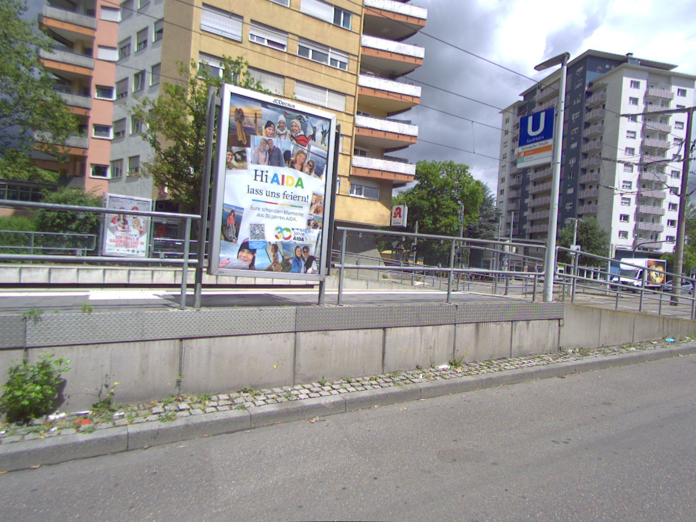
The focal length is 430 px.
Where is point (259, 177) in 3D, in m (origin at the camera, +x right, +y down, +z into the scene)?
(-0.94, -0.85, 4.54)

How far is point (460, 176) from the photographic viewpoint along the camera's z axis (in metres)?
39.3

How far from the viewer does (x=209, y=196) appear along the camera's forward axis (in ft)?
14.2

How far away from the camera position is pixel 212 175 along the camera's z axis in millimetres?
4268

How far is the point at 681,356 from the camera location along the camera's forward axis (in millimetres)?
7592

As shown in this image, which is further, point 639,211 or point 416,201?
point 639,211

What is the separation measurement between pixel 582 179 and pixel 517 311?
8575 cm

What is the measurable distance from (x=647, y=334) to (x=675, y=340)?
18.1 inches

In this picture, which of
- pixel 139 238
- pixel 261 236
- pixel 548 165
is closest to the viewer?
pixel 261 236

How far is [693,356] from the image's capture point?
7.65m

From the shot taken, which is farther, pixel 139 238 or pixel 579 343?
pixel 139 238

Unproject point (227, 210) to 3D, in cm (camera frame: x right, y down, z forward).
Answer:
(-122, -49, 432)

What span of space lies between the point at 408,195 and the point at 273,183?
35411 millimetres

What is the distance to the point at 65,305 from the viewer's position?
13.2 ft

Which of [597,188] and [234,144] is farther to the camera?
[597,188]

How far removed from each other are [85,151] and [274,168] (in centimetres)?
3269

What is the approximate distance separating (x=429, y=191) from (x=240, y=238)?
124 feet

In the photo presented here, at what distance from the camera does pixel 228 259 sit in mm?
4375

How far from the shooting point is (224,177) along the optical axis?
4350mm

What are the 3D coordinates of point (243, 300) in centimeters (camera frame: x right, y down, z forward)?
(-123, 45, 502)

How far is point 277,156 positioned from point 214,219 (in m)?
0.95

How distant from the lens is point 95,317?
145 inches

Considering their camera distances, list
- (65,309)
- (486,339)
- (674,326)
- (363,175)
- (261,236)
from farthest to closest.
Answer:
1. (363,175)
2. (674,326)
3. (486,339)
4. (261,236)
5. (65,309)
